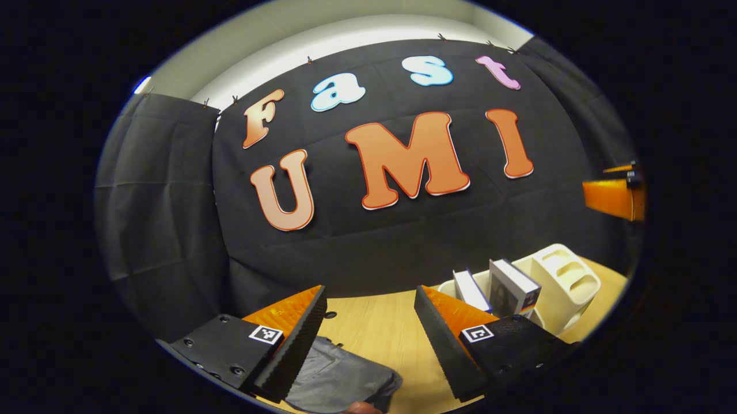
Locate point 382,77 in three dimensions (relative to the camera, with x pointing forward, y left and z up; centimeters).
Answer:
(53.7, -6.0, 60.0)

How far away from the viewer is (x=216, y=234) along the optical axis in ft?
2.48

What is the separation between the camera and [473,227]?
58.4 centimetres

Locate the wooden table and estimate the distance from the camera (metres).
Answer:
[380,322], 0.505 metres

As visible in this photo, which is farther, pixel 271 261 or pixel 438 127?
pixel 271 261

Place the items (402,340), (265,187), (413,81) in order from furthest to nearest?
(265,187), (413,81), (402,340)

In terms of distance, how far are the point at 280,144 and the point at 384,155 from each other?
43.6 cm

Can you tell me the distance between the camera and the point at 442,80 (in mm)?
459

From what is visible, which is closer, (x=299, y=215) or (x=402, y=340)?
(x=402, y=340)

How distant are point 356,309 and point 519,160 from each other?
2.797 feet

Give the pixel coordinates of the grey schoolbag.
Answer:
[339, 379]

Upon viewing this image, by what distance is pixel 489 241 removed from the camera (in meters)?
0.58

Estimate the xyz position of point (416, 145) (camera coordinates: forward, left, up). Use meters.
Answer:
(0.551, -0.161, 0.245)

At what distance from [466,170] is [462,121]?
0.19 meters

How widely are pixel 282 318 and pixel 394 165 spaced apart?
1.855ft

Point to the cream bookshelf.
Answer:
[567, 284]

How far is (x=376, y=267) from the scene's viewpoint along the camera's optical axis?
2.229 ft

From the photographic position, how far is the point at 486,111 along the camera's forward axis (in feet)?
1.42

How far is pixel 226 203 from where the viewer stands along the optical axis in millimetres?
748

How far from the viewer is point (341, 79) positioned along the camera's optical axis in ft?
1.85
